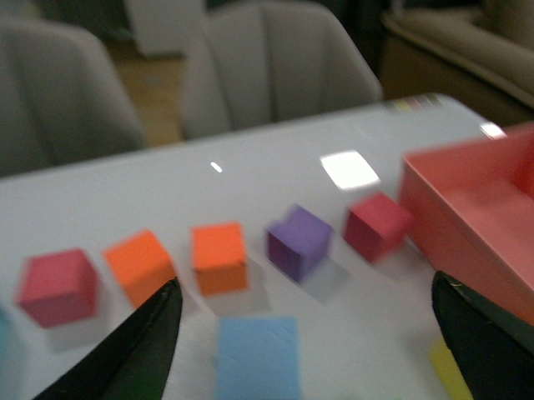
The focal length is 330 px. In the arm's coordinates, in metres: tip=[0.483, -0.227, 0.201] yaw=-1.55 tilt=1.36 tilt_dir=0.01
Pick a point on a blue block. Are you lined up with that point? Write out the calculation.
Blue block: pixel (257, 357)
Where the gripper would land, going straight down: below the image
Offset right in the image ~ -0.009 m
Offset up in the image ~ 0.059 m
Image right, in the arm's axes = (cos(yaw), sin(yaw)) = (cos(-1.55), sin(-1.55)) = (0.021, -1.000)
Image up, in the arm's axes = (-sin(yaw), cos(yaw)) = (1.000, 0.021)
Move = offset right * image right + offset up * image up = -0.009 * (0.021, -1.000) + 0.059 * (1.000, 0.021) = (0.059, 0.010) m
Target = tip + move = (0.483, -0.227) + (0.059, 0.010) = (0.542, -0.217) m
Distance to move = sqrt(0.059**2 + 0.010**2) = 0.060 m
Lined up (within 0.02 m)? 0.060 >= 0.02, so no
